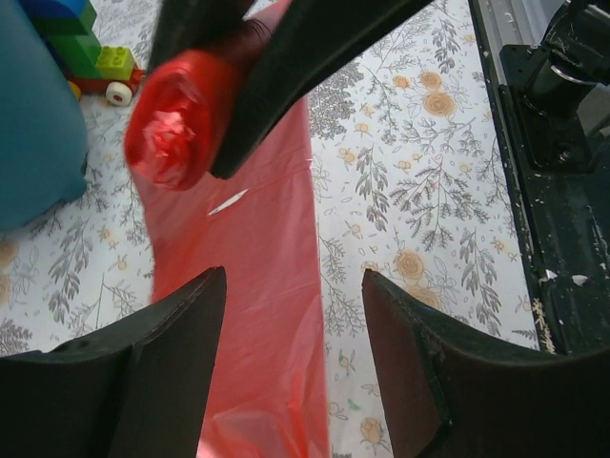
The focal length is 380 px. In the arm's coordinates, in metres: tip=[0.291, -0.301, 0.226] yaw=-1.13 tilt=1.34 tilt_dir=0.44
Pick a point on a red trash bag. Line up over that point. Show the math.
Red trash bag: pixel (265, 412)
Going straight down, the gripper lands at: (295, 355)
Offset right in the image ≈ -0.025 m
Offset up in the image ≈ -0.046 m
Image right, in the arm's axes = (cos(yaw), sin(yaw)) = (cos(-1.13), sin(-1.13)) = (0.427, -0.904)
Image up, in the arm's axes = (-sin(yaw), cos(yaw)) = (0.904, 0.427)
Move = offset right × image right + offset up × image up = -0.025 × (0.427, -0.904) + (-0.046) × (0.904, 0.427) = (-0.052, 0.003) m
New position = tip + move = (0.291, -0.301) + (-0.052, 0.003) = (0.239, -0.298) m
Length of the move = √((-0.052)² + 0.003²) = 0.052 m
Lined up before moving (within 0.02 m)? 0.052 ≥ 0.02, so no
